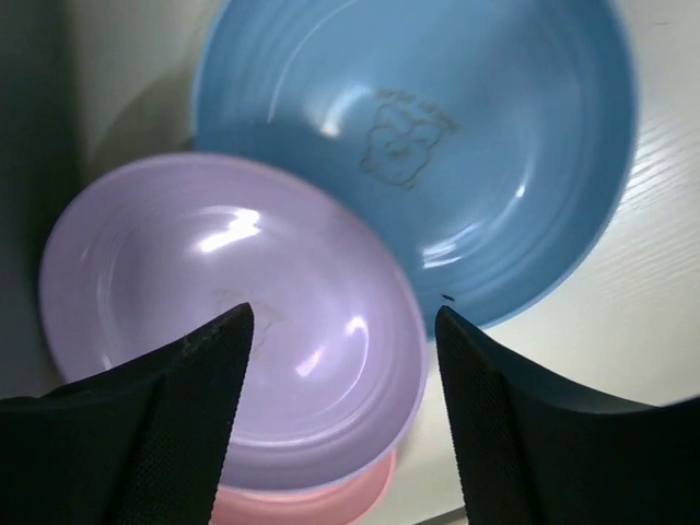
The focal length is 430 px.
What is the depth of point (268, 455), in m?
0.260
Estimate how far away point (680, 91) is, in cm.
19.4
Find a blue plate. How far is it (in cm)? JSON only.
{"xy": [470, 125], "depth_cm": 20.5}
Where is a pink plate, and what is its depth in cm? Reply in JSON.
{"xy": [341, 503], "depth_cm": 30.9}
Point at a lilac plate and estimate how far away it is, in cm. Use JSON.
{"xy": [178, 237], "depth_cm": 21.5}
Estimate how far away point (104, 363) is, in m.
0.238
